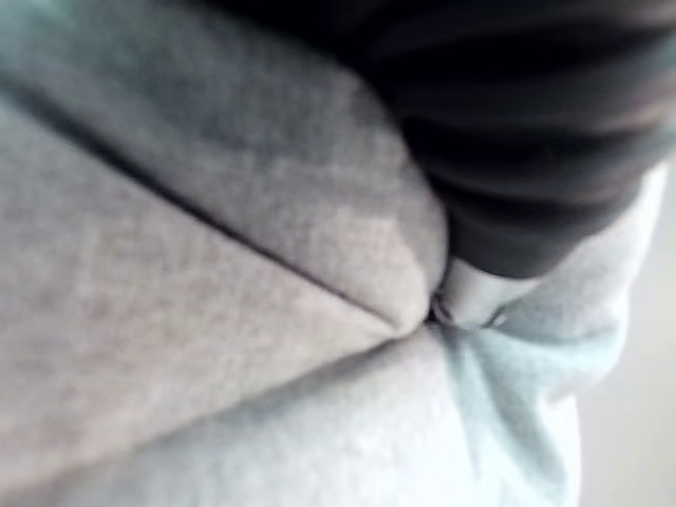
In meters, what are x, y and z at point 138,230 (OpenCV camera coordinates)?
(-0.034, -0.006, 0.053)

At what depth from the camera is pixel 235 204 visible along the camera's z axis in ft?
0.190

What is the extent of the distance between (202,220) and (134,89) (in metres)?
0.022

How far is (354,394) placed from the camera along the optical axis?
2.80 inches

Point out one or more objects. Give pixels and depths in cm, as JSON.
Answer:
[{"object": "grey cloth", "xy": [211, 317], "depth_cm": 5.8}]

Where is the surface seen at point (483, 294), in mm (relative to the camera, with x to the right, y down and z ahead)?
(34, 7, 79)

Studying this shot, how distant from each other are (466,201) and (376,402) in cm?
4.8

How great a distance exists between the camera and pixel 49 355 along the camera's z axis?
0.050 meters

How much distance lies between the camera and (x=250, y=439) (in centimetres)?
6.1

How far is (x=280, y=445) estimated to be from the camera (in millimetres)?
63

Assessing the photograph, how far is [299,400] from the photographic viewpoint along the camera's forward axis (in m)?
0.067

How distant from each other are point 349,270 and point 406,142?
0.027 metres

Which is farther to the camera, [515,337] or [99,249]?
[515,337]

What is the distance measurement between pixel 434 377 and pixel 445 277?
2.6 cm

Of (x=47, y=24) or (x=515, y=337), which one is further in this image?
(x=515, y=337)

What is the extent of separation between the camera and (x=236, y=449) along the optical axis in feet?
0.198

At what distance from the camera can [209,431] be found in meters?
0.061
